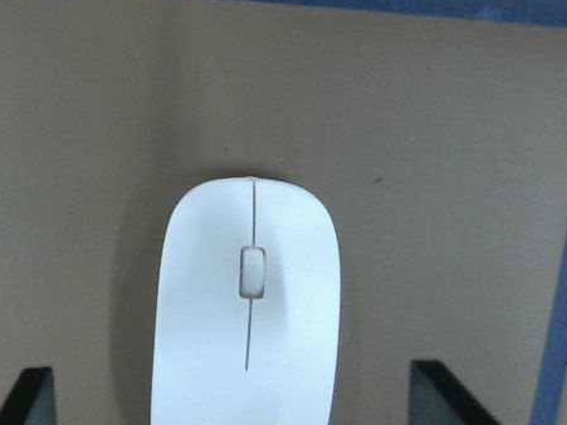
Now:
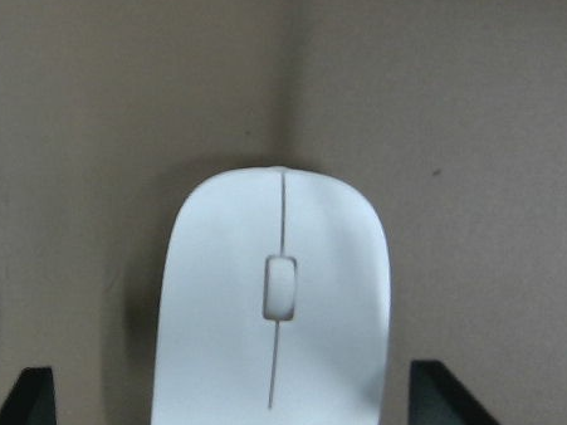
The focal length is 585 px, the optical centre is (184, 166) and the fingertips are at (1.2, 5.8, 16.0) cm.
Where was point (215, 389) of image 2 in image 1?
[202, 355]
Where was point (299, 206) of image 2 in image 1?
[267, 207]
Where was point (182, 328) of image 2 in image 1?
[175, 306]
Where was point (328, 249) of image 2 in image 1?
[291, 241]
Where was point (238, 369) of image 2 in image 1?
[219, 339]
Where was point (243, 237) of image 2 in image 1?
[222, 232]
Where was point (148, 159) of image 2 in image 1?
[147, 172]
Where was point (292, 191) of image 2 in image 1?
[261, 196]
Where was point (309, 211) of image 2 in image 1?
[275, 211]
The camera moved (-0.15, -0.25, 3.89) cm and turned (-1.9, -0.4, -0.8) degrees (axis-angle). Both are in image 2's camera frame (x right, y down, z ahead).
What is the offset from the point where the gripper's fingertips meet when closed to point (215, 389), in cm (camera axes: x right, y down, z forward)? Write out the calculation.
Match in image 1: (202, 355)
Lens distortion: small
Corrected for the turn = (202, 355) rotated by (1.9, 0.4, 0.8) degrees = (203, 334)
Shift in y = 334 - 389 = -55 px
Pixels from centre = 334 - 166 = 168 px
Depth = (focal length * move down - pixels from centre * move ahead) / shift = (585 * (-0.25) - 168 * 3.89) / (-55) = (-146.25 - 653.52) / (-55) = -799.77 / (-55) = 14.5 cm
Right of the camera = (x - centre x) * depth / focal length = (215 - 184) * 14.5 / 585 = 0.8 cm
Down from the camera = (y - centre y) * depth / focal length = (389 - 166) * 14.5 / 585 = 5.5 cm
From the fingertips = (right, down, depth) - fingertips = (0.8, 5.5, 14.5) - (1.2, 5.8, 16.0) = (-0.4, -0.3, -1.5) cm
Between the fingers? yes
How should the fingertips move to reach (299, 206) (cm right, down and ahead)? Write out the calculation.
Match in image 1: (267, 207)
Lens distortion: small
Corrected for the turn = (267, 207) rotated by (1.9, 0.4, 0.8) degrees = (271, 189)
Shift in x = 271 - 299 = -28 px
Pixels from centre = 271 - 184 = 87 px
Depth = (focal length * move right - pixels from centre * move ahead) / shift = (585 * (-0.15) - 87 * 3.89) / (-28) = (-87.75 - 338.43) / (-28) = -426.18 / (-28) = 15.2 cm
Right of the camera = (x - centre x) * depth / focal length = (299 - 184) * 15.2 / 585 = 3.0 cm
Down from the camera = (y - centre y) * depth / focal length = (206 - 166) * 15.2 / 585 = 1.0 cm
From the fingertips = (right, down, depth) - fingertips = (3.0, 1.0, 15.2) - (1.2, 5.8, 16.0) = (1.8, -4.8, -0.8) cm
Between the fingers? no
